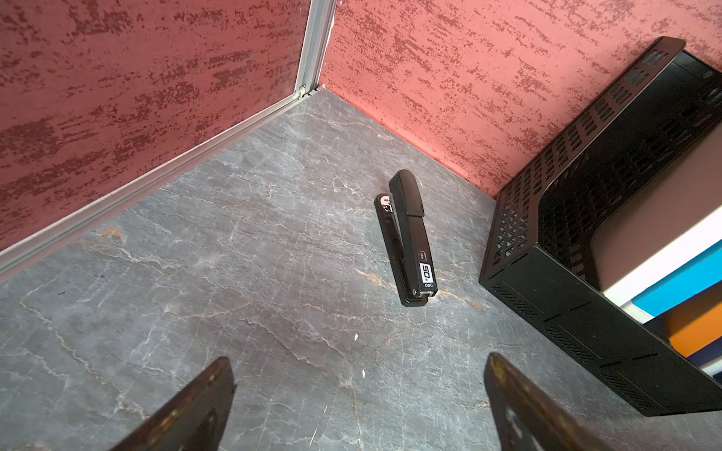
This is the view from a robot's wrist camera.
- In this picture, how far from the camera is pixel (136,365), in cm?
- Approximately 17.0cm
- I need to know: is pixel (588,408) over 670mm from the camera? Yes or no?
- No
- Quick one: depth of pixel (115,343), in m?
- Approximately 0.173m
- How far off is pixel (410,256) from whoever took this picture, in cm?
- Approximately 27.5cm
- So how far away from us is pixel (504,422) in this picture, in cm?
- Approximately 8.2cm
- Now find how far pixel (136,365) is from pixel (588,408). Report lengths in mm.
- Approximately 444mm
